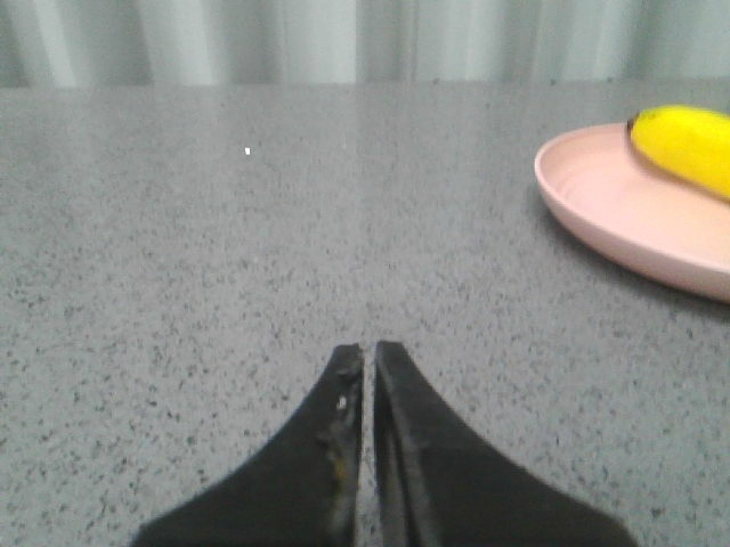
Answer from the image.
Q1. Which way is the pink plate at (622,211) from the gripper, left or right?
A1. right

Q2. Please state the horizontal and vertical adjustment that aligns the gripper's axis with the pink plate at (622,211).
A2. right 151 mm, then down 21 mm

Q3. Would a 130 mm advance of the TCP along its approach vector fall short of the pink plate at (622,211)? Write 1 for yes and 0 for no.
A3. 1

